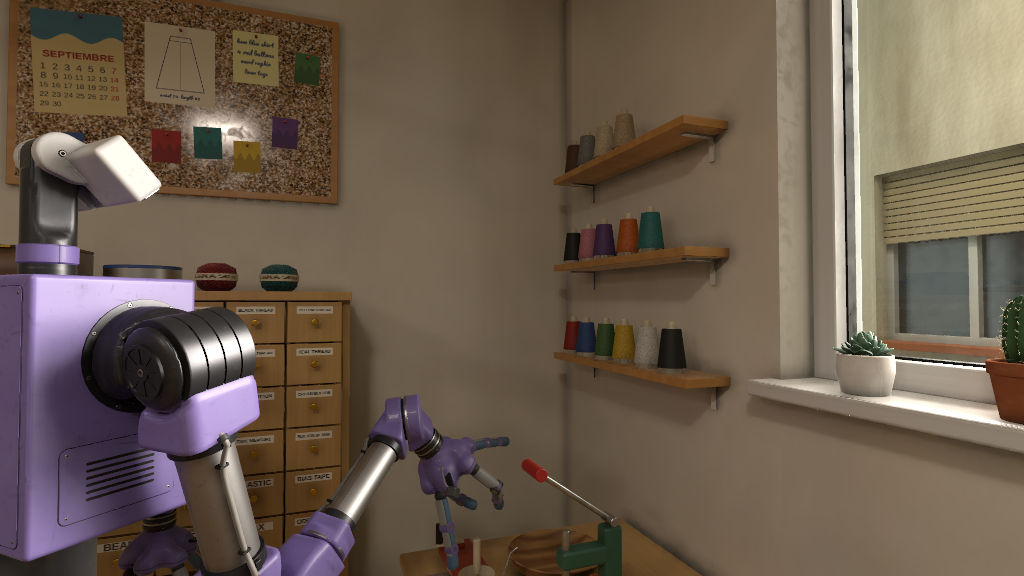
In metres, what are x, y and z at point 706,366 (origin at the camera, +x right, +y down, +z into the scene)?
(0.449, 0.181, 1.240)

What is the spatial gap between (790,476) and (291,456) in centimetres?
111.2

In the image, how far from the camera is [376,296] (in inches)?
66.37

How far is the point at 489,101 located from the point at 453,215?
1.366ft

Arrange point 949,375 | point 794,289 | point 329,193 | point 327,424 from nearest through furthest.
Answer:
point 949,375 < point 794,289 < point 327,424 < point 329,193

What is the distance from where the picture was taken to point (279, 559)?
704mm

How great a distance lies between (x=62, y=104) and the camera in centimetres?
140.0

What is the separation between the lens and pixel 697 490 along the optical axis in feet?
4.151

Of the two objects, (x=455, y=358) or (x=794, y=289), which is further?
(x=455, y=358)

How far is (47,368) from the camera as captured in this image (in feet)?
1.885

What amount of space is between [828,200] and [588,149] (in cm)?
71.6

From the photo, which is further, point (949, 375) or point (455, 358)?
point (455, 358)

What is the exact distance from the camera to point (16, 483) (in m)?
0.561

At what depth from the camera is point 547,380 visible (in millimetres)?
1886

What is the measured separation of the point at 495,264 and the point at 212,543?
1.281 meters

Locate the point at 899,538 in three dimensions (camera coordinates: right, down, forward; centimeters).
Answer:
(60.0, 38.8, 83.3)

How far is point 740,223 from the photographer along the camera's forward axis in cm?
114.6

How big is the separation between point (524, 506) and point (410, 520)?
1.281 feet

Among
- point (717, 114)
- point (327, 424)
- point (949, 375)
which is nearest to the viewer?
point (949, 375)

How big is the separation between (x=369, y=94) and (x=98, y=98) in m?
0.709

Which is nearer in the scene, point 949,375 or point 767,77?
point 949,375

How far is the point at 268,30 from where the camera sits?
5.180 feet

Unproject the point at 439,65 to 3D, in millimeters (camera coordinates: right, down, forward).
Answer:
(-239, -734, 1774)
